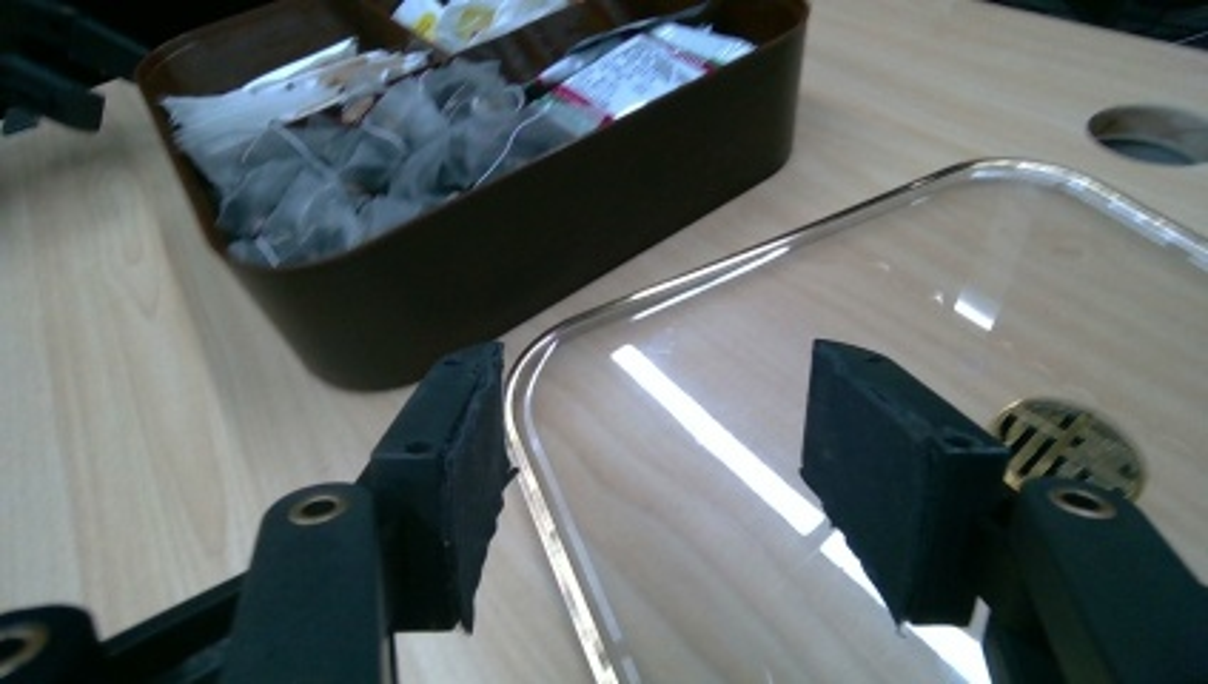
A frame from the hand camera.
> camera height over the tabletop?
~17.3 cm.
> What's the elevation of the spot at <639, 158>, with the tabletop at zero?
~4.6 cm.
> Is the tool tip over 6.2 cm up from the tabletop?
Yes.
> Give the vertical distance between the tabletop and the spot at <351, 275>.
~5.6 cm.
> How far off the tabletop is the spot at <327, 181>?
~5.5 cm.
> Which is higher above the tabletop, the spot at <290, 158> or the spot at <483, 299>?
The spot at <290, 158>.
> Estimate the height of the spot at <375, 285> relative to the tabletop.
~4.9 cm.
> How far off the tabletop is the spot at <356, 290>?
~5.0 cm.
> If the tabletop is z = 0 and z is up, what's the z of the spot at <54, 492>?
~0.0 cm.
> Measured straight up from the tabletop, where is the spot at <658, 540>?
~0.0 cm.
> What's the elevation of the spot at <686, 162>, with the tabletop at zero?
~3.3 cm.
